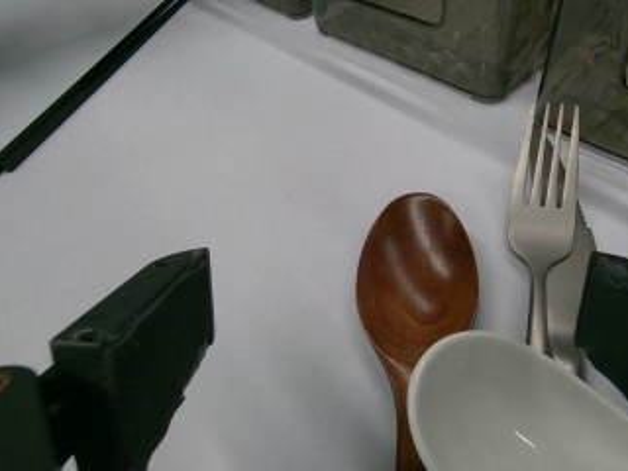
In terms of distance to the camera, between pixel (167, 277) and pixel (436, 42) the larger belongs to pixel (436, 42).
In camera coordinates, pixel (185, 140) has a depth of 24.0 centimeters.
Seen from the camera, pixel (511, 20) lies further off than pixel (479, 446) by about 8.7 centimeters.
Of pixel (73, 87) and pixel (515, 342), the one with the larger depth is pixel (73, 87).
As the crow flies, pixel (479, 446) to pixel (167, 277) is 8.0 centimeters.
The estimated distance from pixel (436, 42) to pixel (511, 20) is 3.9 centimeters.
